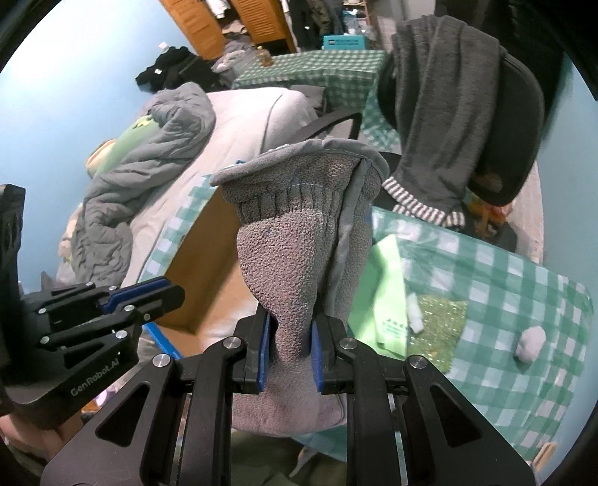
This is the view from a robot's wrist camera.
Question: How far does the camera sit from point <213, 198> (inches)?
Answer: 13.7 inches

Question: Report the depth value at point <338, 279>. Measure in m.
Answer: 0.105 meters

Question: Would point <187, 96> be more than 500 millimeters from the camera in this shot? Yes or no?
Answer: yes

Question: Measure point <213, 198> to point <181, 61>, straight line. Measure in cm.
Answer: 191.6 centimeters

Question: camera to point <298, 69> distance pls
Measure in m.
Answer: 1.256 meters

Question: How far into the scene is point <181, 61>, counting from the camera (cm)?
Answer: 132.9 centimeters

